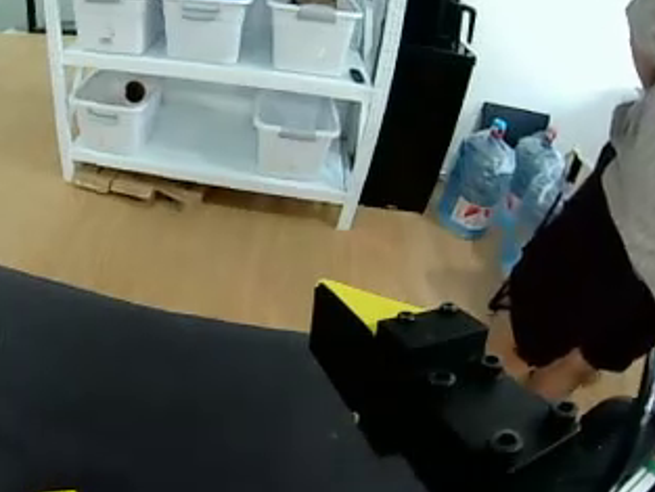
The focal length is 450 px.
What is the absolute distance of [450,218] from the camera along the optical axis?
1.834 meters

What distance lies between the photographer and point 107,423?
31.4 cm

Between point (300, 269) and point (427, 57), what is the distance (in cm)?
85.0

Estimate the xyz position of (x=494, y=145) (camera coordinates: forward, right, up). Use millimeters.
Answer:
(1649, 684, 340)

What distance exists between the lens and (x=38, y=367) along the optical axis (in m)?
0.323

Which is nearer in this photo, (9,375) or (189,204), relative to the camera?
(9,375)

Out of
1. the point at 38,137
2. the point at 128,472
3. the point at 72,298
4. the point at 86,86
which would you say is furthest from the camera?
the point at 38,137

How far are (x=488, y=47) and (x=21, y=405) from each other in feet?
6.726

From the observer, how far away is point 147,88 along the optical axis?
1.332 metres

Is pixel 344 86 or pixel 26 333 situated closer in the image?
pixel 26 333

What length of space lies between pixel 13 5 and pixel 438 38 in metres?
3.230

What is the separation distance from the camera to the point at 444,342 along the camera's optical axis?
8.3cm

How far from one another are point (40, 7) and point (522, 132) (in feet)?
11.247

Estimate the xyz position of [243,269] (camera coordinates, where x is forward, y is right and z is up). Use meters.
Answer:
(1.464, -0.275, -0.077)

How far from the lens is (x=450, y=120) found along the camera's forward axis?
1.611m

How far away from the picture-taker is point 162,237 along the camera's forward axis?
4.820 feet

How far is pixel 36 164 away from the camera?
1552 mm

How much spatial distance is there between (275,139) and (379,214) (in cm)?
58.6

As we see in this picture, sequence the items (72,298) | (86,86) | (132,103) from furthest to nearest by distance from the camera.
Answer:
(86,86) > (132,103) > (72,298)

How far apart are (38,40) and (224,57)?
2.341m

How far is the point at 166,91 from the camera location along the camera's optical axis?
5.838 ft

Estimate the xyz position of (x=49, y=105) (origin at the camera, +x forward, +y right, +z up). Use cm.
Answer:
(188.7, -143.6, 70.4)
